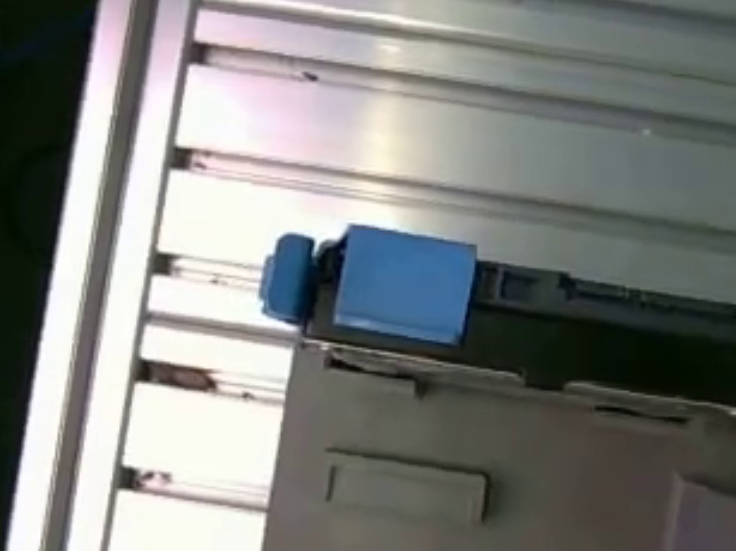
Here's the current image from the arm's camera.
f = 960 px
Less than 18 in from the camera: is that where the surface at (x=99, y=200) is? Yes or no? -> Yes
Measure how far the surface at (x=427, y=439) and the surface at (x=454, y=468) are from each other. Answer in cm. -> About 1.4 cm, straight-line.
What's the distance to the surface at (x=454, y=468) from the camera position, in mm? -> Close to 330 mm.
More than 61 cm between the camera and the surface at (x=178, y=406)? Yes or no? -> No
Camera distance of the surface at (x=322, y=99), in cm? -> It's about 36.6 cm away.
